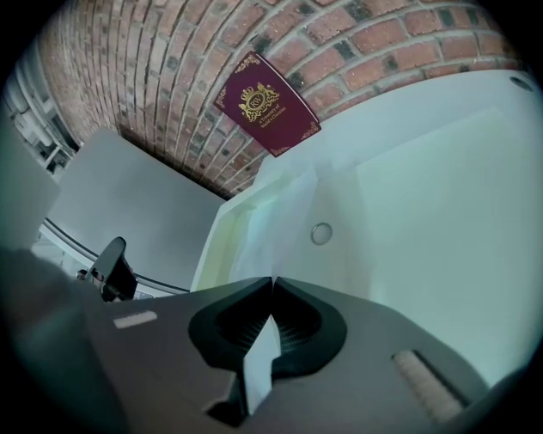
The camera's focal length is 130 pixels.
1. From this vantage point, how far off is the spot at (199, 168)?
a: 27.0 cm
b: 118.5 cm
c: 56.6 cm
d: 12.9 cm
c
2. What's the z-distance of the spot at (383, 259) from the camera?
a: 6.3 cm
b: 19.4 cm
c: 13.3 cm
d: 9.1 cm
d
3. which of the spot at (234, 106) and the spot at (195, 111) does the camera see from farther away
a: the spot at (234, 106)
b: the spot at (195, 111)
b
4. Does the spot at (306, 110) fall at a range of less than 10 cm from the camera?
a: Yes
b: No
b
5. How much distance separates the camera from the spot at (192, 273)?
a: 26.6 cm
b: 50.3 cm
b
